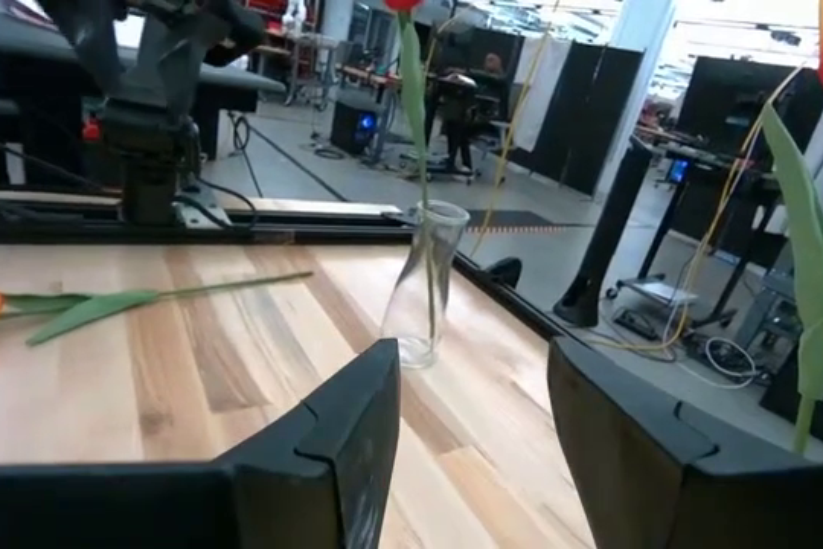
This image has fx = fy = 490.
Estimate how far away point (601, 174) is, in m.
5.482
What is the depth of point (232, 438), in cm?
32.7
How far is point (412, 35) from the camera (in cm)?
33.9
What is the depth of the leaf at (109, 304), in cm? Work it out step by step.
True span: about 9.1 cm
Endpoints: (40, 330), (148, 290)
Apparent span = sqrt((148 - 40)^2 + (330 - 290)^2) = 115 px
Distance from the camera = focal length * true span / apparent span = 490 * 9.1 / 115 = 38.8 cm
